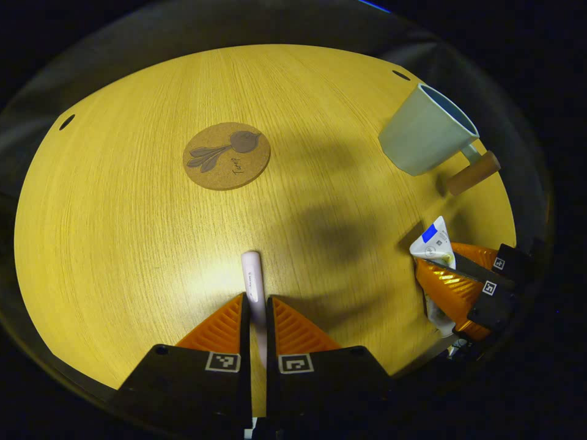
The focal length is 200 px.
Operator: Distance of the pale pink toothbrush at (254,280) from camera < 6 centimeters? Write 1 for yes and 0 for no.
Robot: 0
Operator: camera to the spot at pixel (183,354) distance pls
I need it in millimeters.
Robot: About 55 millimeters from the camera.
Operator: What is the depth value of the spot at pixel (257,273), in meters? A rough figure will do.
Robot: The spot at pixel (257,273) sits about 0.14 meters away.
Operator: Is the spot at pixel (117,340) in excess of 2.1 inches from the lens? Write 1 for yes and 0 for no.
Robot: 1
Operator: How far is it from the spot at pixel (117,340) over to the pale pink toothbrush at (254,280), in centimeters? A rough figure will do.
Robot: Best guess: 18 centimeters.
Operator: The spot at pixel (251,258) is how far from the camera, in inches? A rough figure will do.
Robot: Roughly 5 inches from the viewpoint.
